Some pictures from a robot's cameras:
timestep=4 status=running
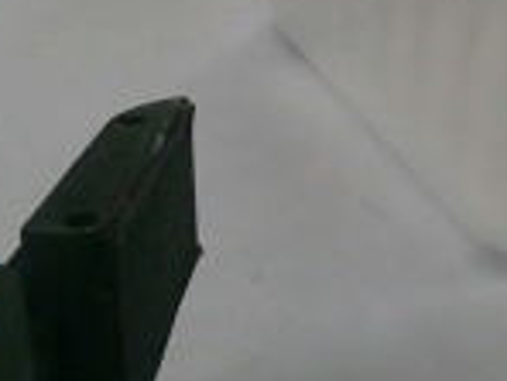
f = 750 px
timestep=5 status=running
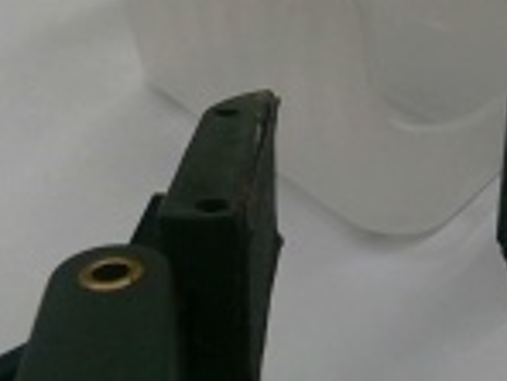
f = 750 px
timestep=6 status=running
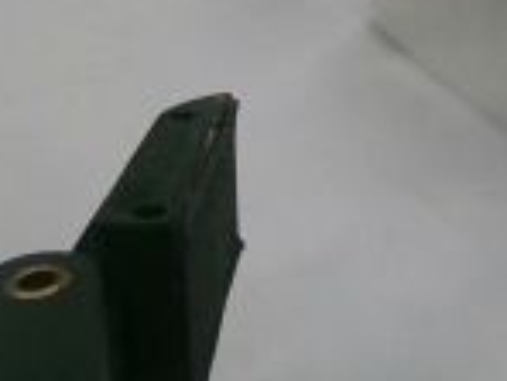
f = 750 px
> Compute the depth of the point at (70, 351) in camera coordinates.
It's 6.4 centimetres away.
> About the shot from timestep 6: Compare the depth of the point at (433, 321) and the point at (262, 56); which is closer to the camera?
I'd say the point at (433, 321).
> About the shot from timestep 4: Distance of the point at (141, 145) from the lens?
About 8.8 centimetres from the camera.
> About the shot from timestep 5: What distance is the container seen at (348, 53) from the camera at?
The depth is 16.9 centimetres.
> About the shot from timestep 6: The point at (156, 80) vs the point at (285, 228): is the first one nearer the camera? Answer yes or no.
No.
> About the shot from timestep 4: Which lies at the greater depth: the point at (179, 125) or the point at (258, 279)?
The point at (258, 279) is further away.
